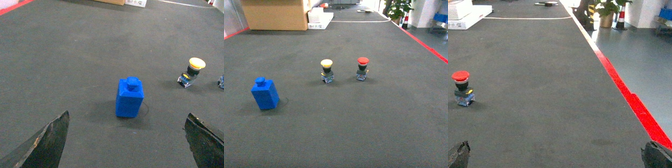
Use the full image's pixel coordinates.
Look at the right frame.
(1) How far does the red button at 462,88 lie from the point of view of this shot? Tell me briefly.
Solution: 49.3 centimetres or so.
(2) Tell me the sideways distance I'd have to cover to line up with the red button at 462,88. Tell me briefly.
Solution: 18.1 centimetres to the left to line up with the red button at 462,88.
